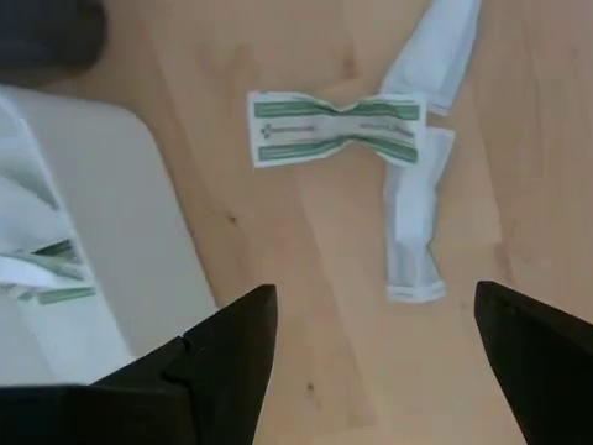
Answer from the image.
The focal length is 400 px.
<question>Looking at this frame, how far are the fingertips from the green-printed packet at [334, 129] (centimeters)? Answer in a sentence.</question>
<answer>From the end effector fingertips to the green-printed packet at [334, 129] it is 10.3 centimetres.</answer>
<question>How far away along the pointing direction is the white bin at [87, 247] from the gripper fingertips (centimeters)? Answer in a sentence.</question>
<answer>Only counting the approach direction, the white bin at [87, 247] is forward of the fingertip plane by 3.1 centimetres.</answer>
<question>In the wrist cam view, is the white bin at [87, 247] up or down from where the gripper points, and by how much (centimeters)? Answer in a sentence.</question>
<answer>For the arm to point straight at the white bin at [87, 247], its up/down shift in the gripper's own frame is 0.1 centimetres up.</answer>
<question>What lateral offset separates the white bin at [87, 247] from the gripper's fingertips (centimeters)? Answer in a sentence.</question>
<answer>The lateral offset of the white bin at [87, 247] from the gripper fingertips is 9.7 centimetres to the left.</answer>
